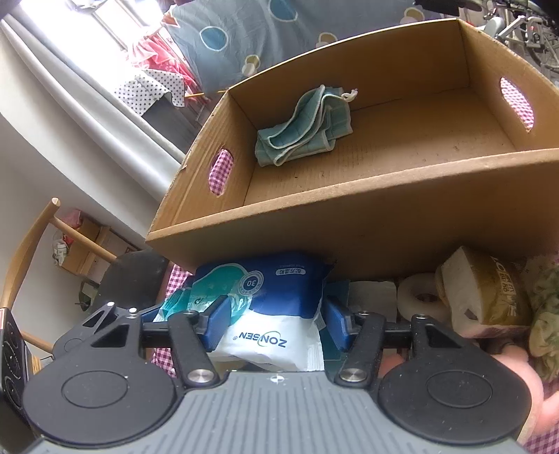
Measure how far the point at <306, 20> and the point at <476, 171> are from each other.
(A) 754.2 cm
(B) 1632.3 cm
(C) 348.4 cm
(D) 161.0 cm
D
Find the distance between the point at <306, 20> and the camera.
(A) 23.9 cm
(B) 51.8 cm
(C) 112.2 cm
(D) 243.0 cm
C
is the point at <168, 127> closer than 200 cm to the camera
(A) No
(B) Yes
B
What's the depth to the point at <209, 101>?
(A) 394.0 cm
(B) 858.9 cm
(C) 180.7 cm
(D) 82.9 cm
C
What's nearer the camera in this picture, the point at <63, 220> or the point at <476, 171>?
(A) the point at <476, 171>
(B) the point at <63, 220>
A
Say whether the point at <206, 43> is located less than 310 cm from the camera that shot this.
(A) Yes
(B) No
A
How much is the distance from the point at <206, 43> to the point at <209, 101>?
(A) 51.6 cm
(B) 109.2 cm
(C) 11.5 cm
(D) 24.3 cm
A
